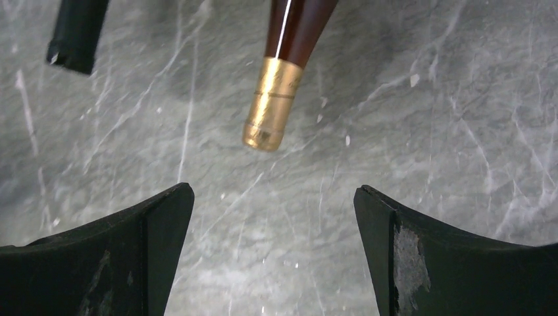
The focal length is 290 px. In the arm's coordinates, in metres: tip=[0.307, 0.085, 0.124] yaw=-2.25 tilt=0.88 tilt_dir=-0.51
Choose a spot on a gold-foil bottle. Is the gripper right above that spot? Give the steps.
Gold-foil bottle: at (299, 18)
Going straight down, the gripper lands at: (303, 176)
Offset right in the image ≈ 0.009 m
Offset up in the image ≈ 0.106 m
Image right, in the arm's axes = (cos(yaw), sin(yaw)) = (cos(-2.25), sin(-2.25)) = (-0.628, -0.778)
Image up, in the arm's axes = (-sin(yaw), cos(yaw)) = (0.778, -0.628)
Move = offset right × image right + offset up × image up = 0.009 × (-0.628, -0.778) + 0.106 × (0.778, -0.628) = (0.077, -0.074) m
Target = tip + move = (0.307, 0.085) + (0.077, -0.074) = (0.384, 0.011) m
Length of the move = √(0.077² + (-0.074)²) = 0.107 m
Lined up (within 0.02 m)? 0.107 ≥ 0.02, so no
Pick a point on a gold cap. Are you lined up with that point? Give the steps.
Gold cap: at (281, 72)
Going straight down, the gripper lands at: (303, 176)
Offset right in the image ≈ -0.003 m
Offset up in the image ≈ 0.074 m
Image right, in the arm's axes = (cos(yaw), sin(yaw)) = (cos(-2.25), sin(-2.25)) = (-0.628, -0.778)
Image up, in the arm's axes = (-sin(yaw), cos(yaw)) = (0.778, -0.628)
Move = offset right × image right + offset up × image up = -0.003 × (-0.628, -0.778) + 0.074 × (0.778, -0.628) = (0.059, -0.044) m
Target = tip + move = (0.307, 0.085) + (0.059, -0.044) = (0.366, 0.041) m
Length of the move = √(0.059² + (-0.044)²) = 0.074 m
Lined up (within 0.02 m)? 0.074 ≥ 0.02, so no
